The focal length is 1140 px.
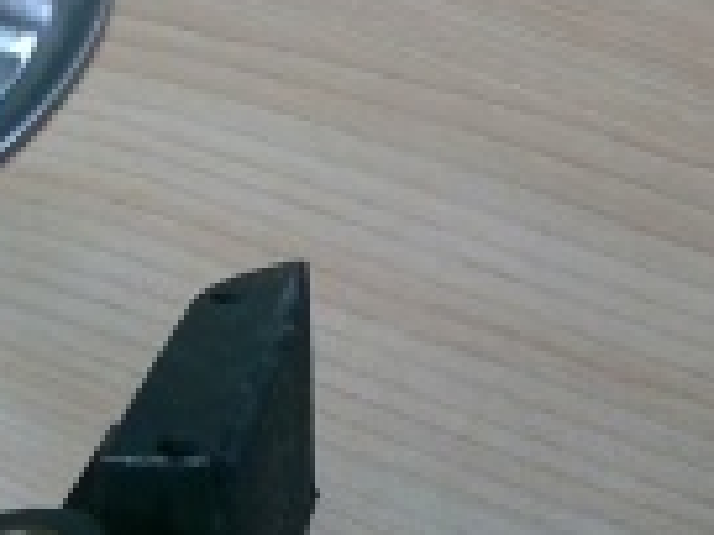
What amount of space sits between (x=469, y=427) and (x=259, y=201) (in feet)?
0.191

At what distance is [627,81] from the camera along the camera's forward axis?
0.711 ft

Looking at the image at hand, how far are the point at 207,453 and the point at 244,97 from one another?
15.4 cm

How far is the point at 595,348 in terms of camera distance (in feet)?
0.597

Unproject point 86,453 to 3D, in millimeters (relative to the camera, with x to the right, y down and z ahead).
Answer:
(-41, 28, 177)

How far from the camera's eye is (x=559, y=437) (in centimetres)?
17.3

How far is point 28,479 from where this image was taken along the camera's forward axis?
17.5 cm

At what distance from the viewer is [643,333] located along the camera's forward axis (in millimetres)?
183

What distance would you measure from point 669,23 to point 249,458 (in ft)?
0.576

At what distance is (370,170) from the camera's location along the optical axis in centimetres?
20.7

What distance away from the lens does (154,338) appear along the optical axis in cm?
18.9

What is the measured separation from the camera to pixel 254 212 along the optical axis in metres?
0.204

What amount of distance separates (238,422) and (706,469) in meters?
0.110

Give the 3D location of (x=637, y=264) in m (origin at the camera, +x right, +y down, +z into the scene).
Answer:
(0.048, 0.000, 0.191)

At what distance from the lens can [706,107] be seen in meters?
0.212

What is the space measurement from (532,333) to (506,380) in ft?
0.033

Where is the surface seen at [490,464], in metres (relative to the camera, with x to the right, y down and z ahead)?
(0.021, 0.030, 0.171)
